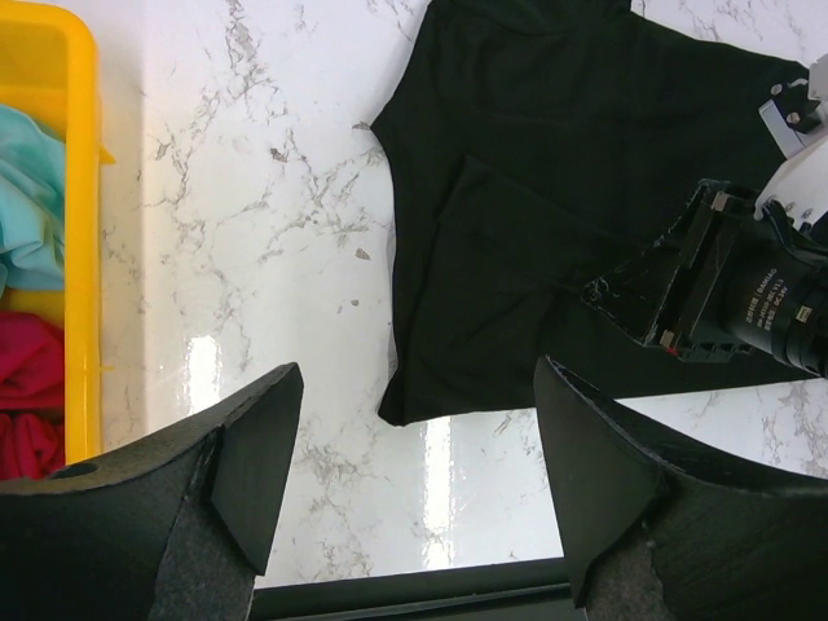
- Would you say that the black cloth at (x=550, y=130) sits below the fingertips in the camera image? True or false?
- False.
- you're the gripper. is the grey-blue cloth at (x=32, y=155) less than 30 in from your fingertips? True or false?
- true
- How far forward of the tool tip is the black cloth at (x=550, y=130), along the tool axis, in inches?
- I'd say 11.0 in.
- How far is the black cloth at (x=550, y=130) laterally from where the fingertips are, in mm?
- 103 mm right or so.
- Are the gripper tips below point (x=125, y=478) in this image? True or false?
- False.
